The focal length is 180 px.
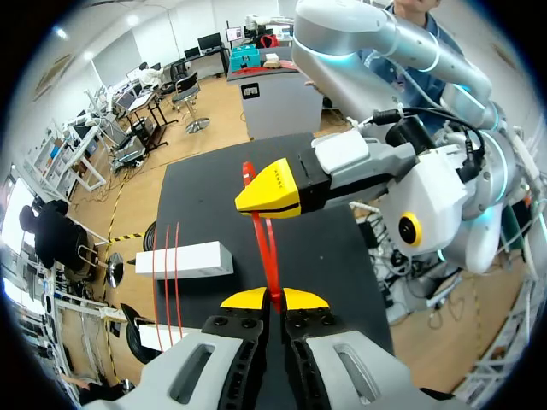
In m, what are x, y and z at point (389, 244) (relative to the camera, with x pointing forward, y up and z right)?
(1.079, -0.236, 0.781)

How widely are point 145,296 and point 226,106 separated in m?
2.75

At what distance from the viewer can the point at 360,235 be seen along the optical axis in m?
0.52

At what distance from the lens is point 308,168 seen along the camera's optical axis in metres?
0.11

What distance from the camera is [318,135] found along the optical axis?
186.8cm

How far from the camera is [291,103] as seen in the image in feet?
5.03

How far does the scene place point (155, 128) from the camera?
219.5 cm

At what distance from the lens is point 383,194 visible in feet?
0.50

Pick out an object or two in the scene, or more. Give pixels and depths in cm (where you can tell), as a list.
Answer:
- desk [205, 196]: 61.5 cm
- red tape [267, 248]
- white box [184, 259]: 39.4 cm

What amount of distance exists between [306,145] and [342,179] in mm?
657

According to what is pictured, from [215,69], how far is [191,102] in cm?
165.1

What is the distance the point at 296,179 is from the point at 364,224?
123.7 cm

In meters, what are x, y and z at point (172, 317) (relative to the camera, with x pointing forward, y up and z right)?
(0.411, -0.323, -0.320)

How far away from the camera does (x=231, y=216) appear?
0.57m

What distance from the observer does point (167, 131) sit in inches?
88.80

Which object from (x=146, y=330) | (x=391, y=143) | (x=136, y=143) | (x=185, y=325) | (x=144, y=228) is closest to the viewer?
(x=391, y=143)

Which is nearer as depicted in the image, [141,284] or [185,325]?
[185,325]

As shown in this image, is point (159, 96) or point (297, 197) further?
point (159, 96)
